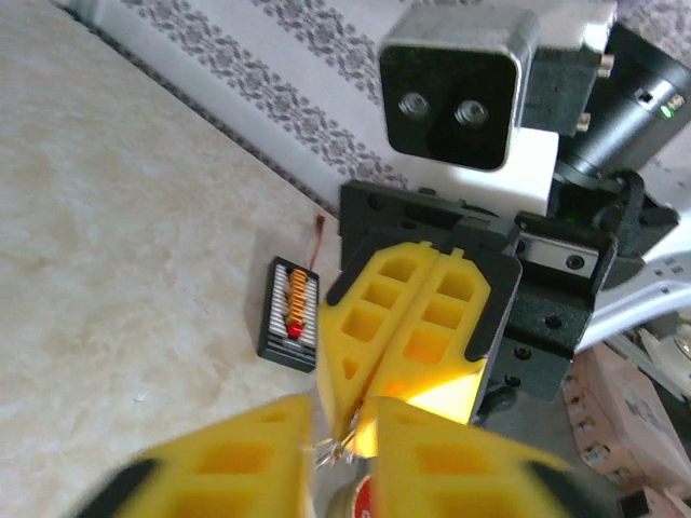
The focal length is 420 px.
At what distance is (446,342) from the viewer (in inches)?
4.76

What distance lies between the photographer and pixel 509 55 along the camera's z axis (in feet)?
0.357

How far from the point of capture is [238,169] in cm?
64.2

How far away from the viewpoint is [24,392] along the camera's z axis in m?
0.308

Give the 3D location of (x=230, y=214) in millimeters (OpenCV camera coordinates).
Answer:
(-149, -60, 568)

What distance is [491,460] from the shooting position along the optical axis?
0.213 ft

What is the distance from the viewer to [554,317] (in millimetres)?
154

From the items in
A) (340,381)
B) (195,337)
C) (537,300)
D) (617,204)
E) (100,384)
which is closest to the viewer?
(340,381)

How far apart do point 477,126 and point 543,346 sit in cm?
8.7

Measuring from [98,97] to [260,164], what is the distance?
0.239m

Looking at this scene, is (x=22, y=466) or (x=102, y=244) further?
(x=102, y=244)

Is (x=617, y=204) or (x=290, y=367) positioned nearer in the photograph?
(x=617, y=204)

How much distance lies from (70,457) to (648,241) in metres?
0.414

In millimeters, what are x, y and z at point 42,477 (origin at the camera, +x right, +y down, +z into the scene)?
(-202, 148, 284)

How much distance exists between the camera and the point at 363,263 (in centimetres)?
14.4

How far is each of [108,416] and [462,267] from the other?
319 mm

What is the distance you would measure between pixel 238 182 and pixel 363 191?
48.8cm

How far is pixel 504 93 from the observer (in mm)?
117

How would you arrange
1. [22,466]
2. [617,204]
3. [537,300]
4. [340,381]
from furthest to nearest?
1. [22,466]
2. [617,204]
3. [537,300]
4. [340,381]

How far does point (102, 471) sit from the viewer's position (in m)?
0.306

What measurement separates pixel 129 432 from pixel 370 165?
1.773ft

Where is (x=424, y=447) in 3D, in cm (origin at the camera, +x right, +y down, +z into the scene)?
(1.4, 3.1, 6.9)

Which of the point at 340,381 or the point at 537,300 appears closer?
the point at 340,381
